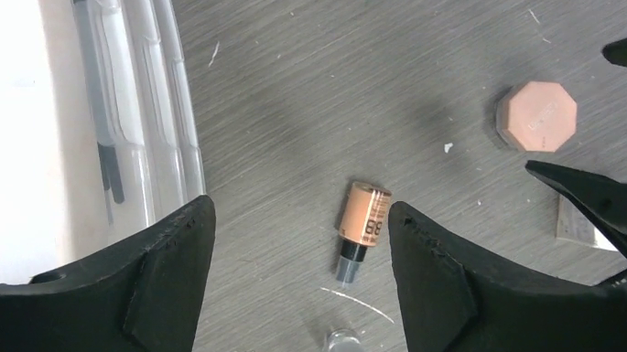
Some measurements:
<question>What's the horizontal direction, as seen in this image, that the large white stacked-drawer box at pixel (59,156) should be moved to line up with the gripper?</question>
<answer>right</answer>
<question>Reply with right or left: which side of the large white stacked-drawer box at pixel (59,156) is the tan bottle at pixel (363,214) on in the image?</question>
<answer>right</answer>
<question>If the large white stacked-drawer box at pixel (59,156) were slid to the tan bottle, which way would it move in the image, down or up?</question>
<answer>down</answer>
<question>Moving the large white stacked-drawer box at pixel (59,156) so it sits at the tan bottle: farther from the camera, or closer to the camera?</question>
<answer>farther</answer>
